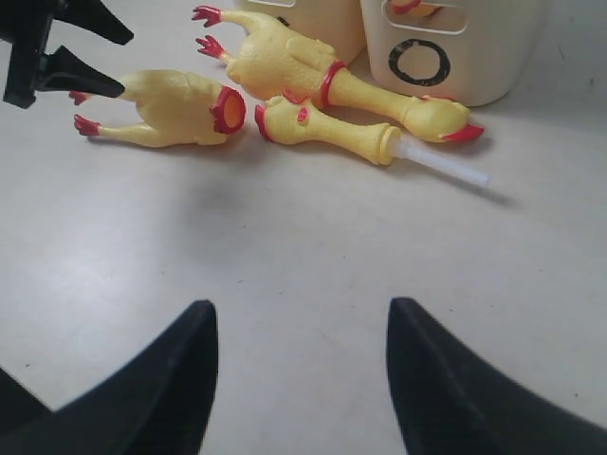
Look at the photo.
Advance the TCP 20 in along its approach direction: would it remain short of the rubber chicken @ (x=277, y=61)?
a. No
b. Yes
a
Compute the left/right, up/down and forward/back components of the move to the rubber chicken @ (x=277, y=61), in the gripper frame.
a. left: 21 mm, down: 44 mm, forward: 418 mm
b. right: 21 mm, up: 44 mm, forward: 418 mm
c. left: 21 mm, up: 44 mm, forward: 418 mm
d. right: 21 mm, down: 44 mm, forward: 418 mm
c
